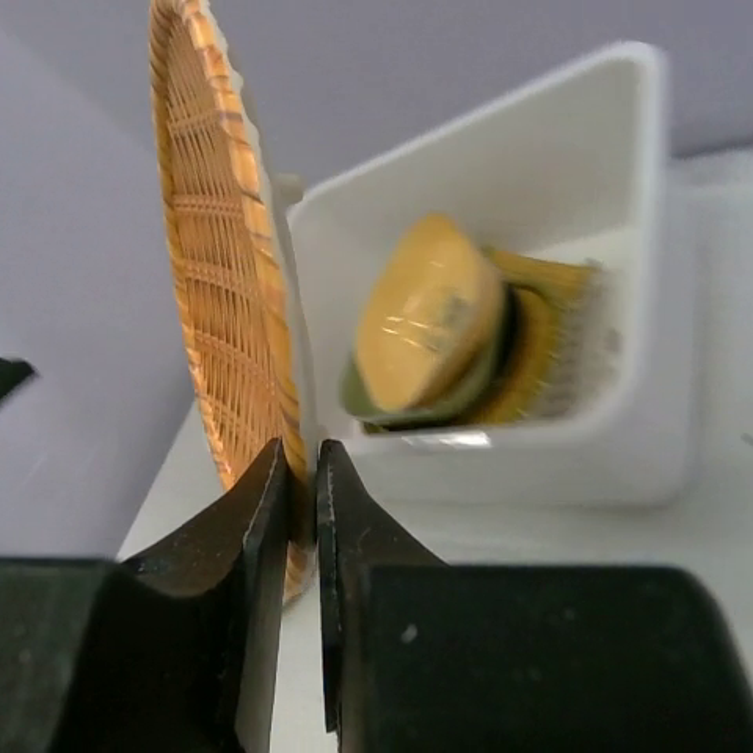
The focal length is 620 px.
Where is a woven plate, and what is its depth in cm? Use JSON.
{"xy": [226, 226], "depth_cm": 19.8}
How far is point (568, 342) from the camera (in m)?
0.455
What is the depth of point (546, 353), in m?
0.423
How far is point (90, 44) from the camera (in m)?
0.711
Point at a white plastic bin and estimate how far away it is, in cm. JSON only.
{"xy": [549, 173], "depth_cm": 47.6}
